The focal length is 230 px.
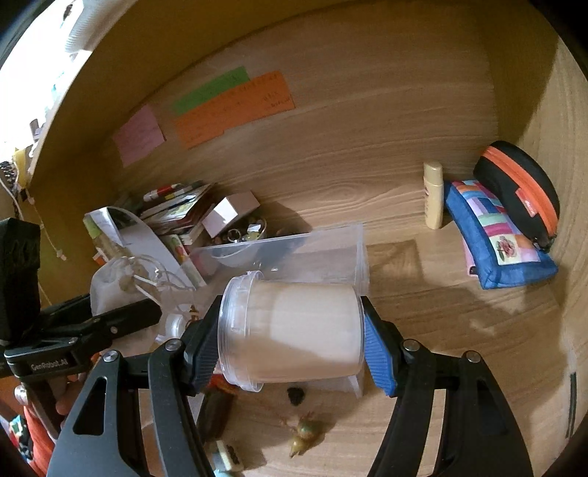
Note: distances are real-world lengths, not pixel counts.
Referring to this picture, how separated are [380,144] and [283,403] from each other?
0.344 m

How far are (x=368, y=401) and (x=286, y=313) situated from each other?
5.82 inches

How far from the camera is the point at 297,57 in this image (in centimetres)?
22.8

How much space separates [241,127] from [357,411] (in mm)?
385

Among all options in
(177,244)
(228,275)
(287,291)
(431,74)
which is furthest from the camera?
(228,275)

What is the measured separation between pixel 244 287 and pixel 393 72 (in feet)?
1.033

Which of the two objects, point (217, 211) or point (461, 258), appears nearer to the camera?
point (461, 258)

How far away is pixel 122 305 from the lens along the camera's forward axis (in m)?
0.118

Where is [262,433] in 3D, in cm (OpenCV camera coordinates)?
(-2.6, 18.2, 16.1)

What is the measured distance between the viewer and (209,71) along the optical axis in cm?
25.3

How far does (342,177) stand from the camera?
1.084 feet

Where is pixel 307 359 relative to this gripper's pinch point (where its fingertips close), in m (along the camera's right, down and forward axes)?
(0.006, 0.014, -0.038)

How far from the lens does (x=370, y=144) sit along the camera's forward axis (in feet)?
0.949

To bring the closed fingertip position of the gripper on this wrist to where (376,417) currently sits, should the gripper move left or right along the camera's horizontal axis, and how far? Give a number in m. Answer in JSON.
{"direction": "right", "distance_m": 0.074}

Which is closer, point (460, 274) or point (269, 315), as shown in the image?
point (269, 315)

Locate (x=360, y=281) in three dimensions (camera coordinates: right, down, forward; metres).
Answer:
(0.061, 0.032, 0.188)

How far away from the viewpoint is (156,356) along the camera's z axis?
0.063 m

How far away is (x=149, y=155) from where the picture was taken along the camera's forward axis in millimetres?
360

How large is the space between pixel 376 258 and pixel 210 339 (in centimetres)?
26.6

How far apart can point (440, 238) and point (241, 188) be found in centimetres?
32.9

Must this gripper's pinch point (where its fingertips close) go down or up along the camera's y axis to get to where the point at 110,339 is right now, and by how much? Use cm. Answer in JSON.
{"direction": "down", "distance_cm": 2.3}

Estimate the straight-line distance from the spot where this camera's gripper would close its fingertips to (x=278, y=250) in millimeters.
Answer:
164

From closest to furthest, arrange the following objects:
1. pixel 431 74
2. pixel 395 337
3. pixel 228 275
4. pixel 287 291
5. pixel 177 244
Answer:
pixel 395 337 → pixel 287 291 → pixel 431 74 → pixel 177 244 → pixel 228 275

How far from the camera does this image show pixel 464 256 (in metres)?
0.238

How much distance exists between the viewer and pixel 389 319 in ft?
0.727

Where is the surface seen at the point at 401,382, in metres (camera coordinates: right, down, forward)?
(0.037, 0.046, 0.058)

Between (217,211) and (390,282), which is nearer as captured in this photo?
(390,282)
